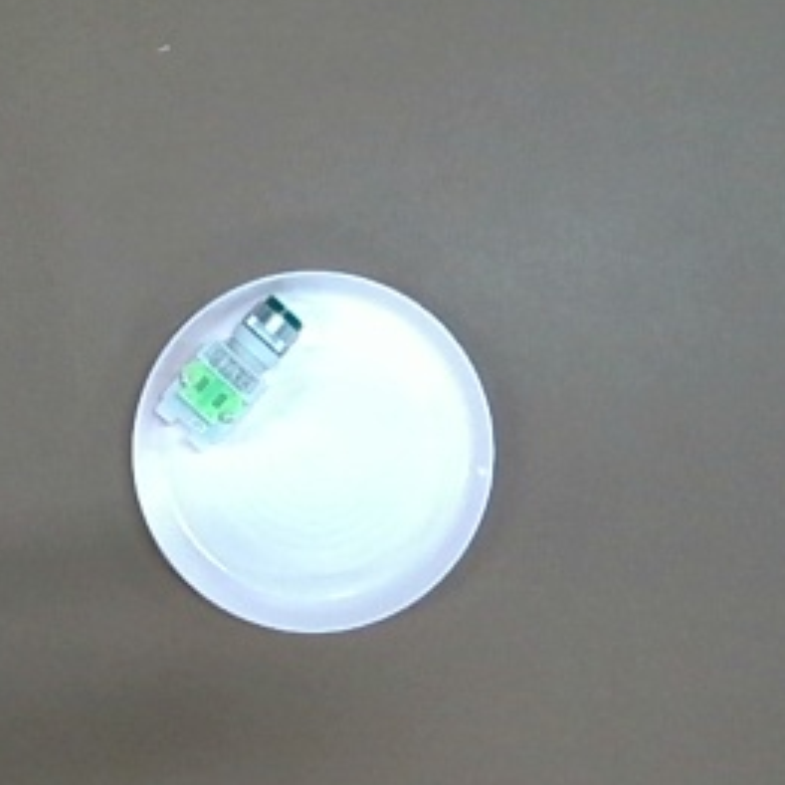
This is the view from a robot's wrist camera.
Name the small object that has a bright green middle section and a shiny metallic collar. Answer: A push-button or selector switch
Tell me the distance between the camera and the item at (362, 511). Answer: 603 millimetres
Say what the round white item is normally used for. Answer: Holding or serving food
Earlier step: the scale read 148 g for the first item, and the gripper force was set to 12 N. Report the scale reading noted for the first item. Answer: 148 g
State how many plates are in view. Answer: One
